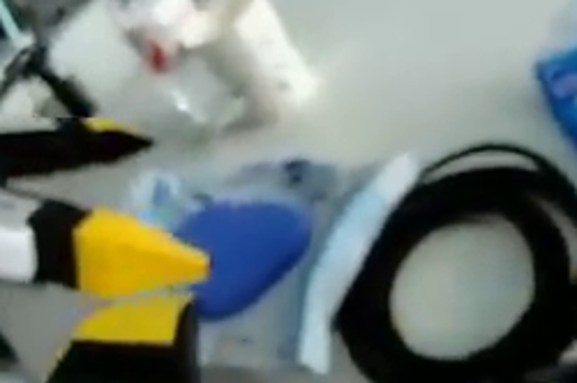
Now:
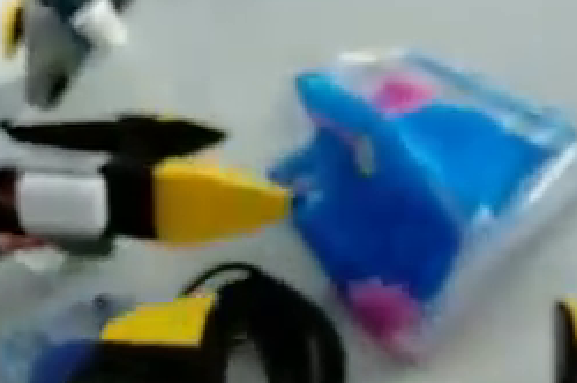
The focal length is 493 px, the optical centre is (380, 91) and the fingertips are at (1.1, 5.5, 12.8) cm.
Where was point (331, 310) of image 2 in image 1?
out of view
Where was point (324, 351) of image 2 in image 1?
out of view
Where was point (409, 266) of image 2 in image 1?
out of view
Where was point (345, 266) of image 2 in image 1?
out of view
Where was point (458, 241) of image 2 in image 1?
out of view
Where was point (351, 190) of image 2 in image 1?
out of view
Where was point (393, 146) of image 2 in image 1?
out of view
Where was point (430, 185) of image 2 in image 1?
out of view
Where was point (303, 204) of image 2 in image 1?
[571, 103]
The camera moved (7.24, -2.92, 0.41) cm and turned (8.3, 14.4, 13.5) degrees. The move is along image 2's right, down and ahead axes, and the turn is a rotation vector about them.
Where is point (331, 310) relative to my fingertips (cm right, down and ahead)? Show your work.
Match in image 1: out of view, so can't triangulate
Depth: about 18.4 cm
Right of the camera: about -2.0 cm
Down from the camera: about 8.8 cm
Offset = (right, down, depth) - fingertips = (-2.0, 8.8, 18.4) - (1.1, 5.5, 12.8) = (-3.1, 3.3, 5.6) cm
Between the fingers? no
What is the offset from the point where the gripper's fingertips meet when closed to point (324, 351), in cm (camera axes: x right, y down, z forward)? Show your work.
Match in image 1: out of view, so can't triangulate
Depth: about 16.1 cm
Right of the camera: about -2.0 cm
Down from the camera: about 9.5 cm
Offset = (right, down, depth) - fingertips = (-2.0, 9.5, 16.1) - (1.1, 5.5, 12.8) = (-3.1, 4.0, 3.3) cm
Between the fingers? no
